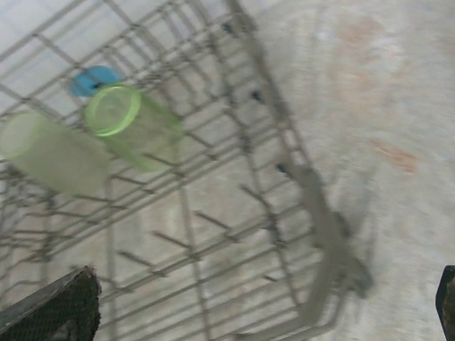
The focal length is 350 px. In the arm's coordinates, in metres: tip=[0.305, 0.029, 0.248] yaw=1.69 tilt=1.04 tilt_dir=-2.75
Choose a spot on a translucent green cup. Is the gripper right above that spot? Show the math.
Translucent green cup: pixel (140, 129)
Going straight down, the gripper lands at: (389, 337)
Offset right in the image ≈ -0.204 m
Offset up in the image ≈ 0.195 m
Image right, in the arm's axes = (cos(yaw), sin(yaw)) = (cos(1.69), sin(1.69)) = (-0.119, 0.993)
Image up, in the arm's axes = (-sin(yaw), cos(yaw)) = (-0.993, -0.119)
Move = offset right × image right + offset up × image up = -0.204 × (-0.119, 0.993) + 0.195 × (-0.993, -0.119) = (-0.169, -0.226) m
Target = tip + move = (0.305, 0.029) + (-0.169, -0.226) = (0.136, -0.197) m
Distance to move = √((-0.169)² + (-0.226)²) = 0.282 m
Lined up (within 0.02 m)? 0.282 ≥ 0.02, so no
